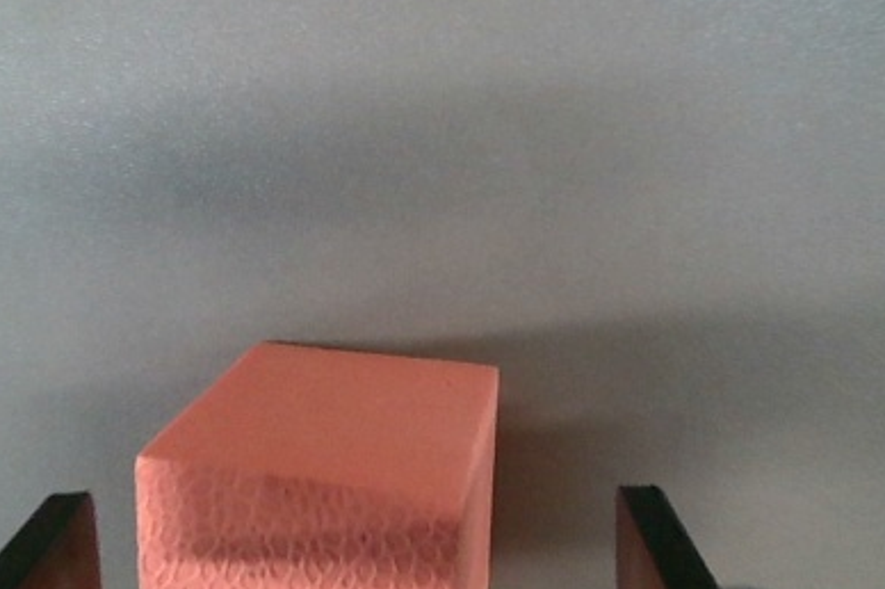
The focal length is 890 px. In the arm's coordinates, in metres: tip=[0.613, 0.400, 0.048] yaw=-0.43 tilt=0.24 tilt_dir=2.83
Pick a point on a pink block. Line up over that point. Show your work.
Pink block: at (313, 496)
Going straight down, the gripper lands at: (360, 501)
Offset right in the picture ≈ -0.004 m
Offset up in the picture ≈ 0.008 m
Picture right, in the arm's axes = (cos(yaw), sin(yaw)) = (cos(-0.43), sin(-0.43)) = (0.909, -0.417)
Picture up, in the arm's axes = (-sin(yaw), cos(yaw)) = (0.417, 0.909)
Move = offset right × picture right + offset up × picture up = -0.004 × (0.909, -0.417) + 0.008 × (0.417, 0.909) = (0.000, 0.009) m
Goal = tip + move = (0.613, 0.400) + (0.000, 0.009) = (0.613, 0.409) m
Distance to move = √(0.000² + 0.009²) = 0.009 m
Lined up before moving (within 0.02 m)? 0.009 < 0.02, so yes
